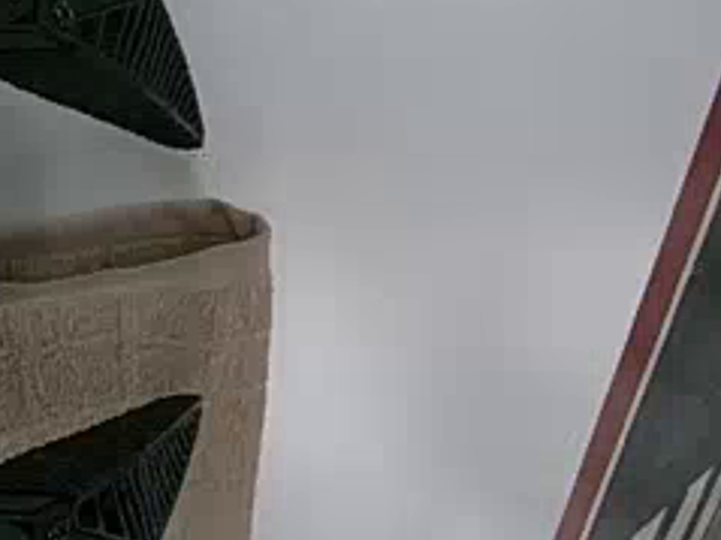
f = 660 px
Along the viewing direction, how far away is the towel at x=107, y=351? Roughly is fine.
0.23 meters.
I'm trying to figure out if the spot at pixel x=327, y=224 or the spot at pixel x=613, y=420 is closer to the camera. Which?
The spot at pixel x=327, y=224.
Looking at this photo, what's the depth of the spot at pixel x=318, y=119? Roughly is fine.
0.26 meters.
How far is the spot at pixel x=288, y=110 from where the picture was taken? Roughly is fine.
0.25 meters.
